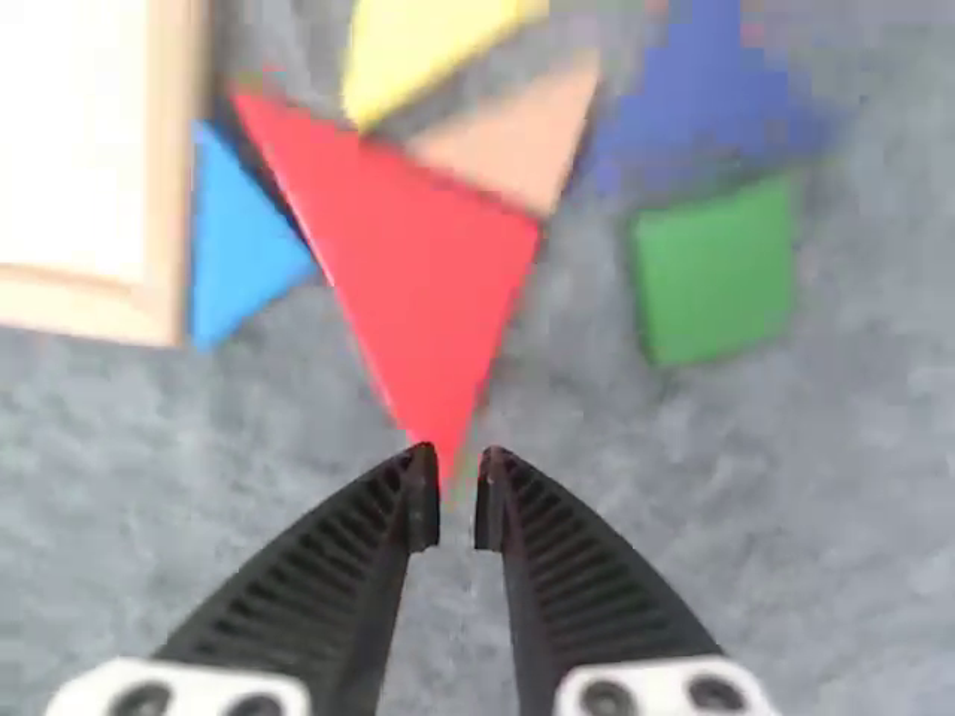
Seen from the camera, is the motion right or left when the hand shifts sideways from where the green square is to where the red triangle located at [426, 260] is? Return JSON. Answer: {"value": "left"}
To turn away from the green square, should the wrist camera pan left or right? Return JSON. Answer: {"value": "left"}
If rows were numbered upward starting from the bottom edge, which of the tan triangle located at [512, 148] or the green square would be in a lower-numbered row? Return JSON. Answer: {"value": "the green square"}
